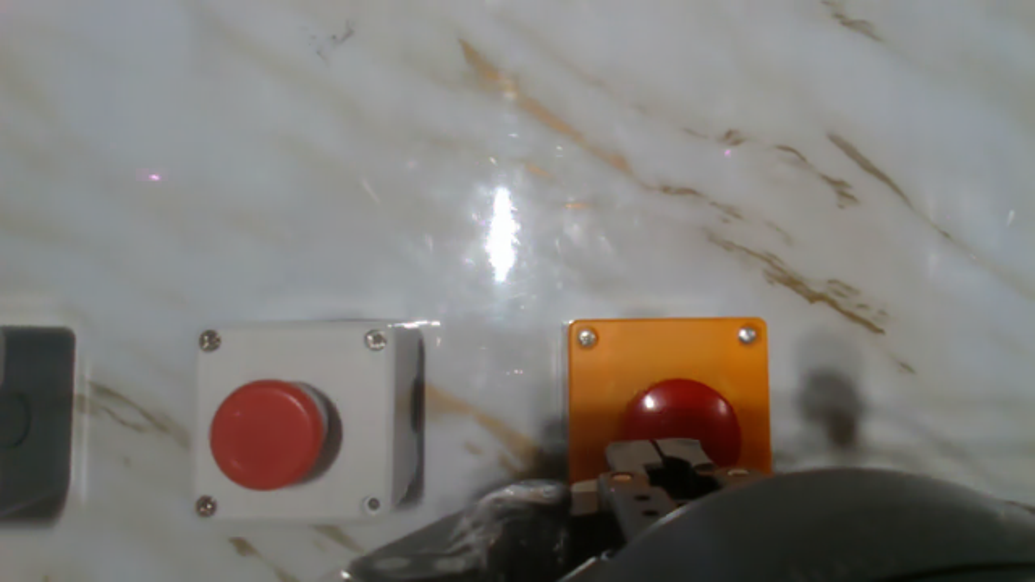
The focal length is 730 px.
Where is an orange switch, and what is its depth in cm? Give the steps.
Pixel: (667, 374)
Endpoints: (570, 401), (767, 397)
Apparent size = √((767 - 570)² + (401 - 397)²) = 197 px
Real size ≈ 7.0 cm
Distance = focal length × real size / apparent size = 730 × 7.0 / 197 = 25.9 cm
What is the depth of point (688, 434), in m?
0.24
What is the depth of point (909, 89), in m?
0.33
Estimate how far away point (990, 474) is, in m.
0.33
